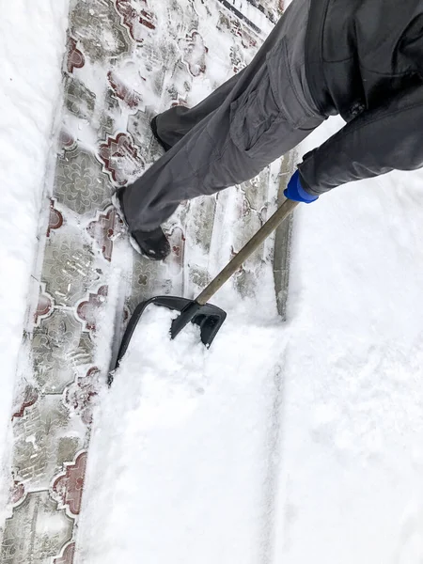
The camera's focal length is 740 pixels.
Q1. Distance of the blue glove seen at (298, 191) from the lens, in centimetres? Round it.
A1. Its depth is about 237 centimetres.

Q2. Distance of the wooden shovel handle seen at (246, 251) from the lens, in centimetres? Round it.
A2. Its depth is about 260 centimetres.

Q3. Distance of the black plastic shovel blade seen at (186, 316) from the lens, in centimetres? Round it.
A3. Its depth is about 280 centimetres.

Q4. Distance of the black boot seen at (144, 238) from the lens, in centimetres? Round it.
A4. Its depth is about 291 centimetres.

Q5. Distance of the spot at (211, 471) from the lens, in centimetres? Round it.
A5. Its depth is about 298 centimetres.

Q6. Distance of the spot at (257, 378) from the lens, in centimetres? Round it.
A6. Its depth is about 319 centimetres.

